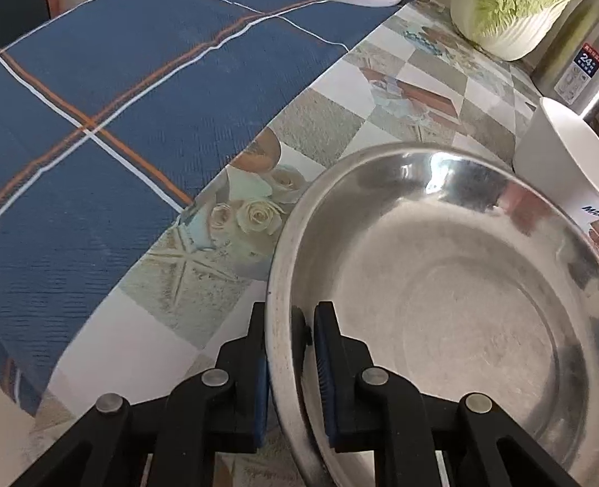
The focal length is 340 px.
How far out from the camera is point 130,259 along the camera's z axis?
0.477ft

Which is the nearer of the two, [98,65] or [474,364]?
[474,364]

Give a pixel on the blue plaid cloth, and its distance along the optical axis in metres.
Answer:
(96, 109), 0.184 metres

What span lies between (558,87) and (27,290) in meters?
0.617

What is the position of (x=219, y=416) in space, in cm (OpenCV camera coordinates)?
(-1.8, 4.0, 7.1)

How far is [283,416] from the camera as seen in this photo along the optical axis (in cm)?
8.7

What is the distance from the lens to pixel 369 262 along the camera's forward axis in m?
0.161

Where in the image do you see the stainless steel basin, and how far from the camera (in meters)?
[446,304], 0.161 meters

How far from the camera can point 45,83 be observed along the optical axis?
0.186 m

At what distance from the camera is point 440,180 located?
0.184m

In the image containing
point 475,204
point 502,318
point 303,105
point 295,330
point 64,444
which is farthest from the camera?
point 303,105

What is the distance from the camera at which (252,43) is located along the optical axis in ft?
0.825

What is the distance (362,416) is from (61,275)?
5.60 inches

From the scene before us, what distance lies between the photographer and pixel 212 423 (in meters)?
0.069

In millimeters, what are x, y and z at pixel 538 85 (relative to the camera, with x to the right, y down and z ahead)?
(373, -235, 391)

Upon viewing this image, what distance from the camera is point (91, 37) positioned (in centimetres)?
22.2

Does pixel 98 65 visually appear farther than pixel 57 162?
Yes

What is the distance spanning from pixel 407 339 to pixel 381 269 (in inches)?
1.42

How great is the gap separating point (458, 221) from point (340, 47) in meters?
0.198
